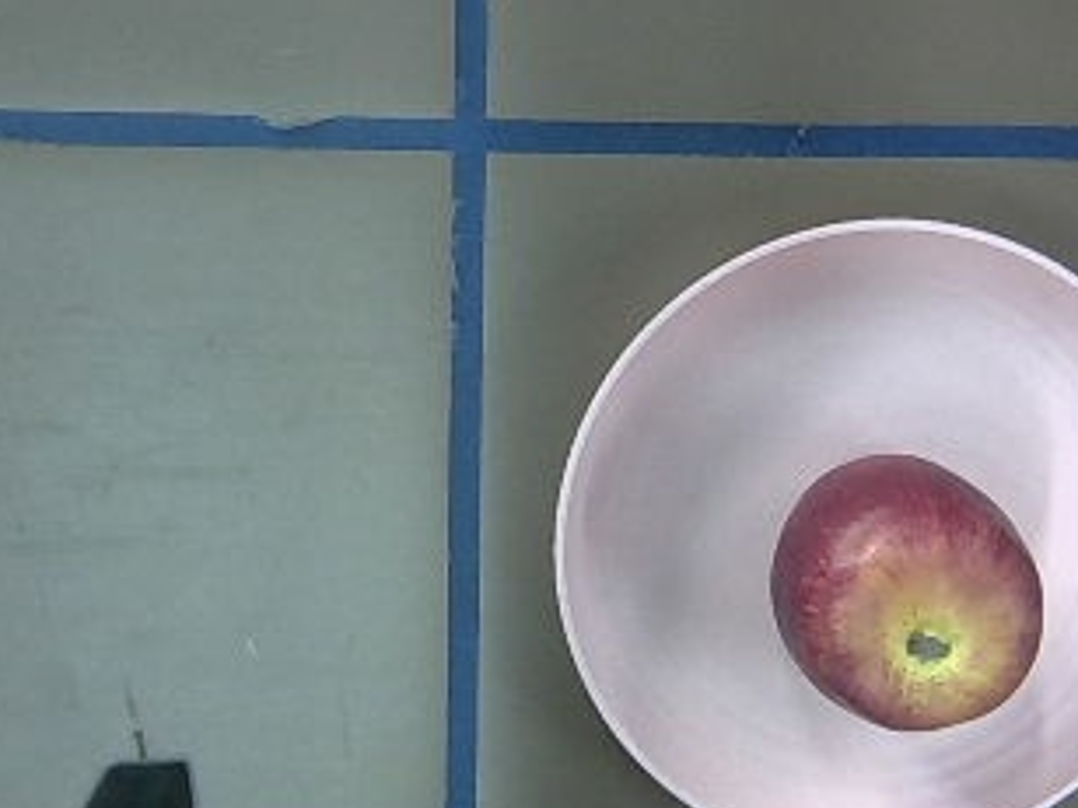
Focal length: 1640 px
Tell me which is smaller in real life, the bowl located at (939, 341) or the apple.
apple
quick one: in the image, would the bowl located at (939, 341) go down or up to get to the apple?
down
